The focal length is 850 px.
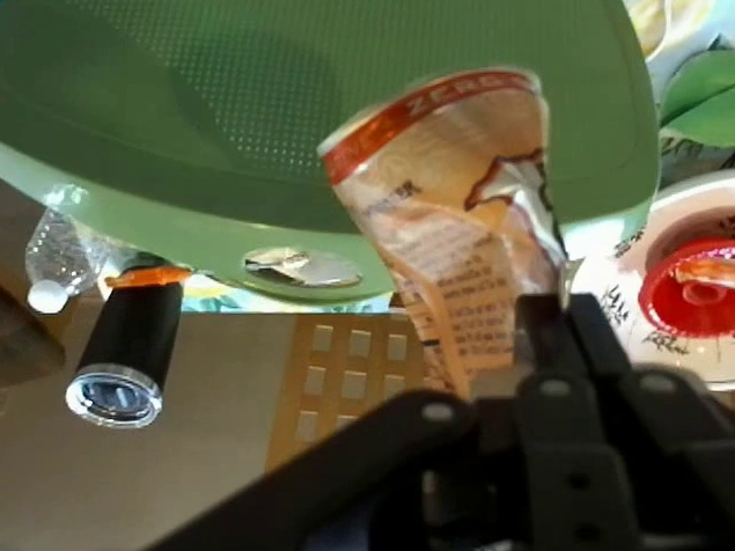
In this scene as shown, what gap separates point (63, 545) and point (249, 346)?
0.57 meters

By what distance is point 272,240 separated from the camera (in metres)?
0.30

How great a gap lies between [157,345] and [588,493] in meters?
0.85

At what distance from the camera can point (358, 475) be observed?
0.11m

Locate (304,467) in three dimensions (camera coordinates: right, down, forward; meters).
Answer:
(-0.008, 0.024, 0.108)

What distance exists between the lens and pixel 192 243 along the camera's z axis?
0.31 m

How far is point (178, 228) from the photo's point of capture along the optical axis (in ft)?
1.01

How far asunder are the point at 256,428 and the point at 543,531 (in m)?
1.85

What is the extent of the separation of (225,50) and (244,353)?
1762mm

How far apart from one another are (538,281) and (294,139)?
0.493 ft

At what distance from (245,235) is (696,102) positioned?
0.58 metres

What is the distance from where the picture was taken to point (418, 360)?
1219 mm

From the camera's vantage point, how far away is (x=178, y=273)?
90.9 centimetres

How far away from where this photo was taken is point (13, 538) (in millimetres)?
1809

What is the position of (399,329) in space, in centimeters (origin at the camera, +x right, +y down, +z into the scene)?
(4.8, 7.8, 123.9)

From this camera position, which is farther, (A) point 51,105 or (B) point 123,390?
(B) point 123,390

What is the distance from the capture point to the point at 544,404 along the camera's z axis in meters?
0.12

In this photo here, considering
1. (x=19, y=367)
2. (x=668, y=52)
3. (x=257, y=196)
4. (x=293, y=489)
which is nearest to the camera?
(x=293, y=489)

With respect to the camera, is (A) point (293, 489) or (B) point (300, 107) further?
(B) point (300, 107)

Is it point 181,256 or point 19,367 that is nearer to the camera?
point 181,256

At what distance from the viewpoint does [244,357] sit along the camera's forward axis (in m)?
2.03

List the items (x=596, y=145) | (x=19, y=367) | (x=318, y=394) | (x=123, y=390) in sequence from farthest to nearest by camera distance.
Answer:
(x=19, y=367) → (x=318, y=394) → (x=123, y=390) → (x=596, y=145)

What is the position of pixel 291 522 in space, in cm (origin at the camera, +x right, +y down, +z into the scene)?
(-0.9, 2.8, 9.8)
